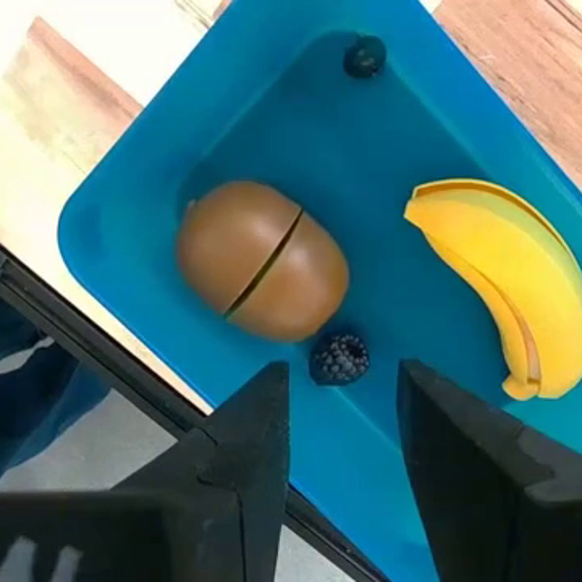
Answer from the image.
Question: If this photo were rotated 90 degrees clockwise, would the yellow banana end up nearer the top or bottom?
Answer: Bottom.

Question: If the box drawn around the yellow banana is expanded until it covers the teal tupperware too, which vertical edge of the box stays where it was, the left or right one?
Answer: Right.

